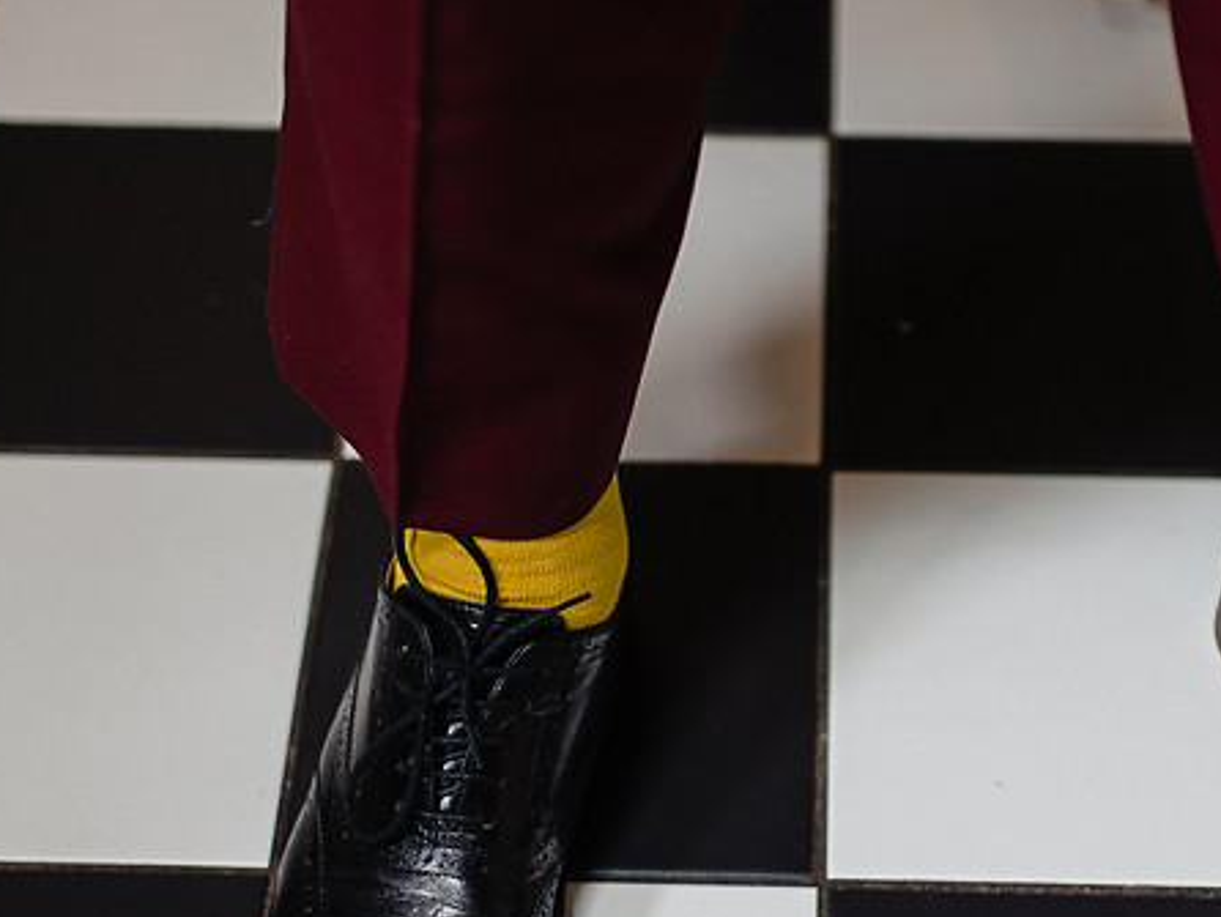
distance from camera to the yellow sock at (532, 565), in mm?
1084 mm.
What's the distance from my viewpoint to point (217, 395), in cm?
130.2 cm.
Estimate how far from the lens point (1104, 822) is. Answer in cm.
117.3 cm.
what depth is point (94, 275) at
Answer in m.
1.344 m.
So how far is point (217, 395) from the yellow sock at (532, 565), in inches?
10.8 in.
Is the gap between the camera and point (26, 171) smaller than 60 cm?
No.
